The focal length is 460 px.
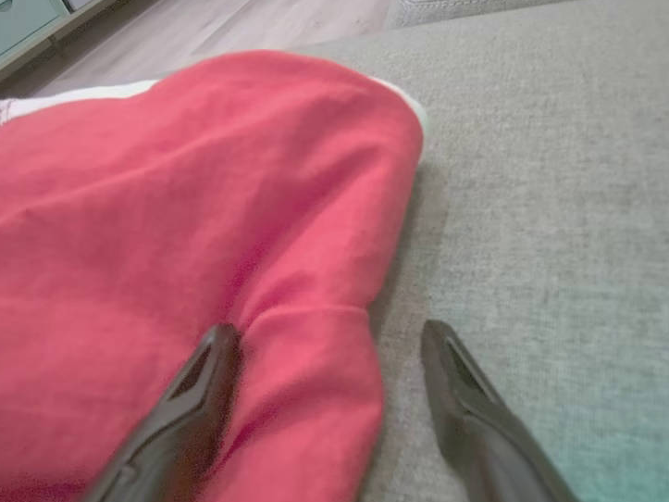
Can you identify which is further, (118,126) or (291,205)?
(118,126)

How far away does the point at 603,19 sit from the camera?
198 mm

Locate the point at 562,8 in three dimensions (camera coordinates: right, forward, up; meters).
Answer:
(0.104, 0.222, 0.111)

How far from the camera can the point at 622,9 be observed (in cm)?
20.5

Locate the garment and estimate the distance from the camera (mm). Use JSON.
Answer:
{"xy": [81, 302], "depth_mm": 98}

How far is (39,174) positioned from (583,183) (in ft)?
0.459

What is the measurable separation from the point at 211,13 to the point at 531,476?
2.210 meters

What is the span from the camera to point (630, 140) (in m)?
0.129

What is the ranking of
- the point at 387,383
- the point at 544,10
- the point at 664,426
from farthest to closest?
1. the point at 544,10
2. the point at 387,383
3. the point at 664,426

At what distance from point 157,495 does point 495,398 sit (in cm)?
5.9

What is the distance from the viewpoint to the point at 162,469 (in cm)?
6.8

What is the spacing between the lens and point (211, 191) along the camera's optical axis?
0.106m

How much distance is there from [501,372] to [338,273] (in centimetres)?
3.8

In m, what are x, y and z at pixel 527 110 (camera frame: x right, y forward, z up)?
(0.062, 0.153, 0.045)

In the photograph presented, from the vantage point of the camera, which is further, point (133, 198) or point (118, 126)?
point (118, 126)

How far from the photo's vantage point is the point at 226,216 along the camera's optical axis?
0.105 meters

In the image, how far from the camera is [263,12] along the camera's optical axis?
176.1 centimetres

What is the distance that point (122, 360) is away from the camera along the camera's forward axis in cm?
9.3
